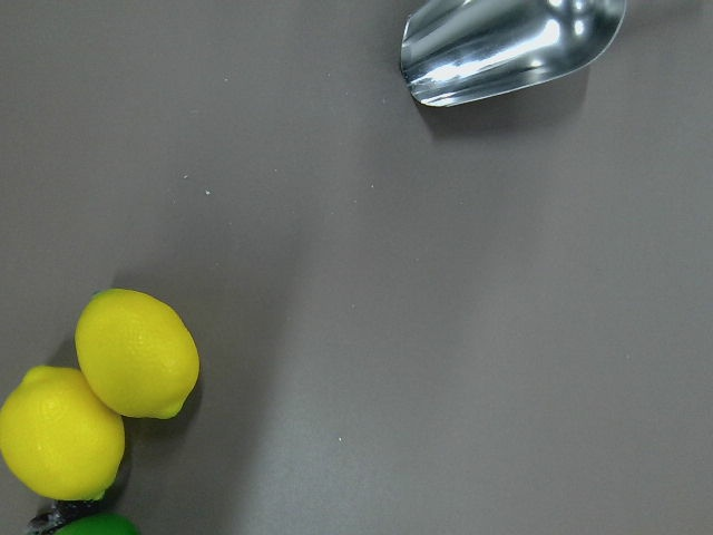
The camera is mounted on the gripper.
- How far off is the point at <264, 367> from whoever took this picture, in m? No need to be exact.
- 0.37 meters
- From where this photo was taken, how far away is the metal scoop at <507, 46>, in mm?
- 359 millimeters
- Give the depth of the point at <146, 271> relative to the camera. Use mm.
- 373 millimeters
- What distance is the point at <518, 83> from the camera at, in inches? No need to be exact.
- 14 inches
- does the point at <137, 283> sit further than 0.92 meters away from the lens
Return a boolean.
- False
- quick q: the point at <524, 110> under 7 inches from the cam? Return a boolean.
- False
